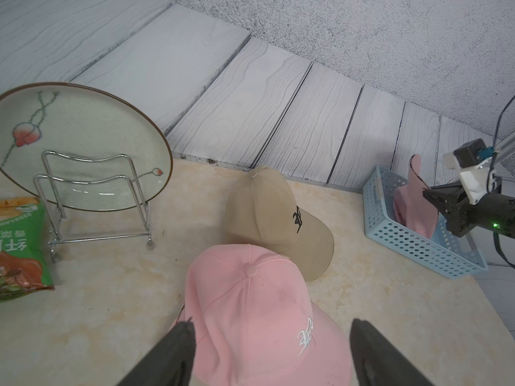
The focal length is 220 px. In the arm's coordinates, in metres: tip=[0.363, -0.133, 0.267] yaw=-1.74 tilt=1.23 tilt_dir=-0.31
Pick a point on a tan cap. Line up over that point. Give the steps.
Tan cap: at (266, 221)
Where the gripper would land: (193, 381)
Error right in the picture ≈ 0.064 m
Error up in the picture ≈ 0.186 m
Picture right, in the arm's axes = (cos(yaw), sin(yaw)) = (cos(-1.74), sin(-1.74)) = (-0.168, -0.986)
Picture up, in the arm's axes = (-sin(yaw), cos(yaw)) = (0.986, -0.168)
Move = error right · picture right + error up · picture up = 0.064 · (-0.168, -0.986) + 0.186 · (0.986, -0.168) = (0.173, -0.094) m
Target = tip + move = (0.363, -0.133) + (0.173, -0.094) = (0.536, -0.227) m
Length of the move = √(0.173² + (-0.094)²) = 0.197 m
Lined up to begin with (within 0.02 m)? 0.197 ≥ 0.02, so no
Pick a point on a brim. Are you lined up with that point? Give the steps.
Brim: at (311, 252)
Where the gripper would land: (193, 381)
Error right in the picture ≈ 0.187 m
Error up in the picture ≈ 0.197 m
Picture right, in the arm's axes = (cos(yaw), sin(yaw)) = (cos(-1.74), sin(-1.74)) = (-0.168, -0.986)
Picture up, in the arm's axes = (-sin(yaw), cos(yaw)) = (0.986, -0.168)
Move = error right · picture right + error up · picture up = 0.187 · (-0.168, -0.986) + 0.197 · (0.986, -0.168) = (0.163, -0.217) m
Target = tip + move = (0.363, -0.133) + (0.163, -0.217) = (0.526, -0.350) m
Length of the move = √(0.163² + (-0.217)²) = 0.271 m
Lined up (within 0.02 m)? 0.271 ≥ 0.02, so no
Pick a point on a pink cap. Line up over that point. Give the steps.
Pink cap: at (268, 339)
Where the gripper would land: (193, 381)
Error right in the picture ≈ 0.060 m
Error up in the picture ≈ 0.028 m
Picture right, in the arm's axes = (cos(yaw), sin(yaw)) = (cos(-1.74), sin(-1.74)) = (-0.168, -0.986)
Picture up, in the arm's axes = (-sin(yaw), cos(yaw)) = (0.986, -0.168)
Move = error right · picture right + error up · picture up = 0.060 · (-0.168, -0.986) + 0.028 · (0.986, -0.168) = (0.018, -0.064) m
Target = tip + move = (0.363, -0.133) + (0.018, -0.064) = (0.381, -0.197) m
Length of the move = √(0.018² + (-0.064)²) = 0.066 m
Lined up to begin with (within 0.02 m)? 0.066 ≥ 0.02, so no
